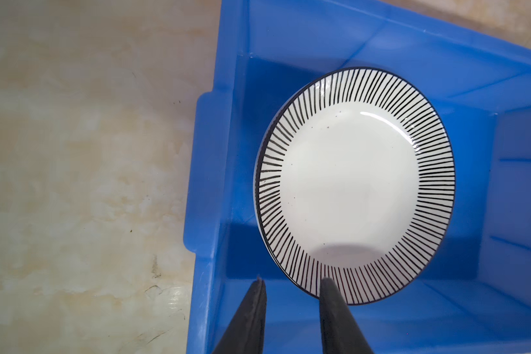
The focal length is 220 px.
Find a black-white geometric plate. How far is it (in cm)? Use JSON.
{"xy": [355, 170], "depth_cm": 21.9}
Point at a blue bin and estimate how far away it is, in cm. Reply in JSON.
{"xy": [499, 296], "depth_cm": 26.4}
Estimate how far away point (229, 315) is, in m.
0.176
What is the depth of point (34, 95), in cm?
18.8
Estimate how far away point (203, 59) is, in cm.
21.6
